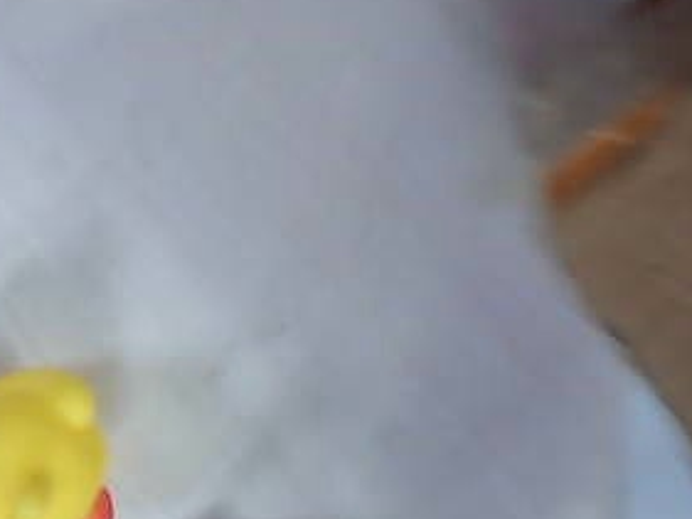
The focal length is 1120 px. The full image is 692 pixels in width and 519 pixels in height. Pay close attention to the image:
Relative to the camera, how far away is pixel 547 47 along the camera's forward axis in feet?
1.066

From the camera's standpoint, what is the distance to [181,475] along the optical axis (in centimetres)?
29.4

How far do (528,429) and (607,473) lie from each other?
0.030 metres

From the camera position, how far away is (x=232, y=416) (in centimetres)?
29.8

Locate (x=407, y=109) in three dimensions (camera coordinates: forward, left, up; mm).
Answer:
(312, -17, 41)

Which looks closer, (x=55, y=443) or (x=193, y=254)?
(x=55, y=443)

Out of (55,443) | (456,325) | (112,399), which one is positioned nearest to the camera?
(55,443)

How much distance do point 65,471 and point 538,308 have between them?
14.8 cm

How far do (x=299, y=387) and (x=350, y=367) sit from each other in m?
0.016

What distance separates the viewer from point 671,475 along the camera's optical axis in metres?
0.339

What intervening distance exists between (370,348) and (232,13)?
9.7 centimetres

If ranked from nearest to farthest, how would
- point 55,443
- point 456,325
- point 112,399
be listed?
point 55,443
point 112,399
point 456,325

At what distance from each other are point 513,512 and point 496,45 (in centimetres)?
13.4

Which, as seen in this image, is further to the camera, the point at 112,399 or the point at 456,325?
the point at 456,325

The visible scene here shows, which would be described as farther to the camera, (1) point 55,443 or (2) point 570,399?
(2) point 570,399

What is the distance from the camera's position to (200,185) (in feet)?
0.967

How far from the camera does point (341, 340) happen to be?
1.007ft

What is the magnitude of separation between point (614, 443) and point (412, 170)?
0.103m

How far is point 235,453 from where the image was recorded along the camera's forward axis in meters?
0.298

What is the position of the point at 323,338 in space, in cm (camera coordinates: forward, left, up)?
(30.6, 0.6, -2.2)

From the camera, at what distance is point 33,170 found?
28.2 cm

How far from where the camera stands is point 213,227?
29.6 centimetres

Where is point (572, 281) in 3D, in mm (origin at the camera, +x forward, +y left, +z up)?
(183, -37, -4)
